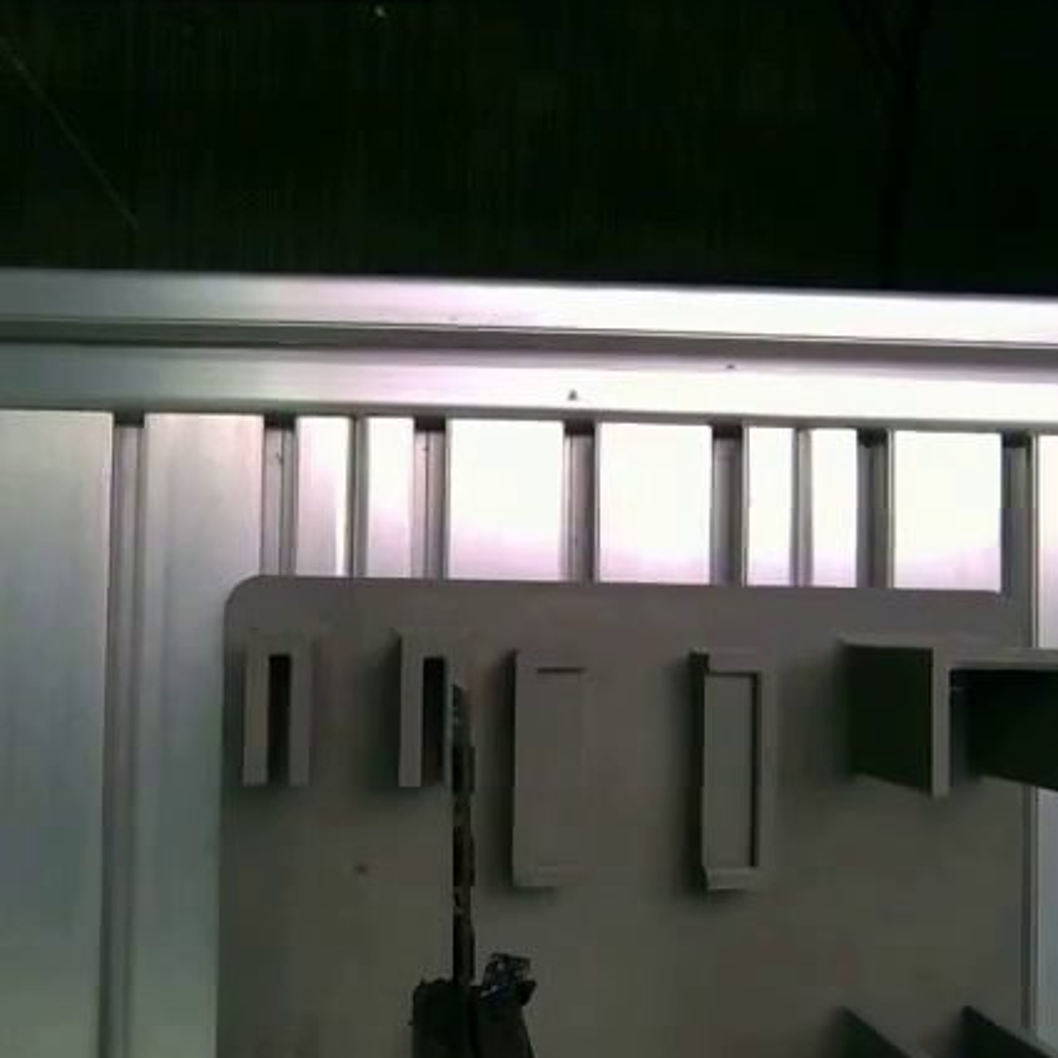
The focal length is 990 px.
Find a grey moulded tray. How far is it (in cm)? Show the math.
Location: (755, 817)
Edge pixels: (223, 869), (1024, 888)
Apparent size = √((1024 - 223)² + (888 - 869)²) = 801 px
Physical size ≈ 20.8 cm
Distance from the camera = focal length × physical size / apparent size = 990 × 20.8 / 801 = 25.7 cm
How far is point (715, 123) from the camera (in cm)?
104.7
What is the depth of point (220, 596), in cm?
25.4
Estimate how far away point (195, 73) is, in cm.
103.1
